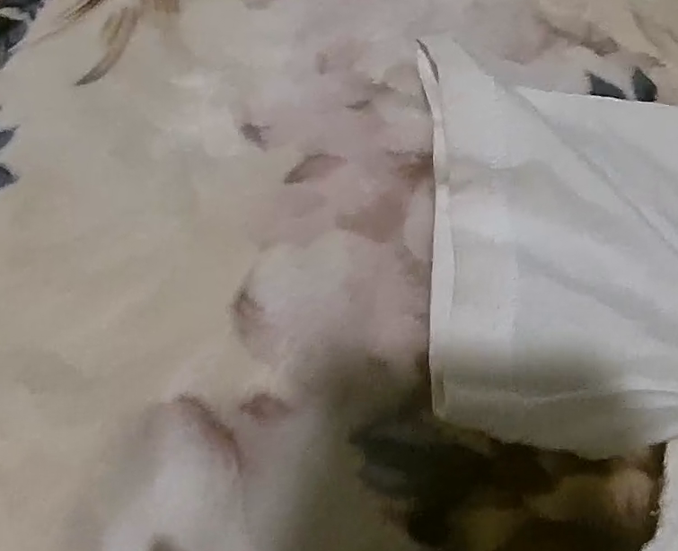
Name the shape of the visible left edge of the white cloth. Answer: Mostly straight
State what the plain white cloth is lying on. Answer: The white cloth is lying on a fabric with a soft floral pattern.
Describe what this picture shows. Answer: A plain white piece of cloth lies on a beige fabric printed with blurry pink, brown and dark floral shapes, with a shadow near the bottom.
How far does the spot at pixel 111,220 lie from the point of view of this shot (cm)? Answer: I'd say 17.3 centimeters.
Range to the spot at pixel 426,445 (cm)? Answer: I'd estimate 14.6 centimeters.
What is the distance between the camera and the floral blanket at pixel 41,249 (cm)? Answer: It's 16.9 centimeters away.
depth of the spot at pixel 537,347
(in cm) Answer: Somewhere near 15.5 centimeters.
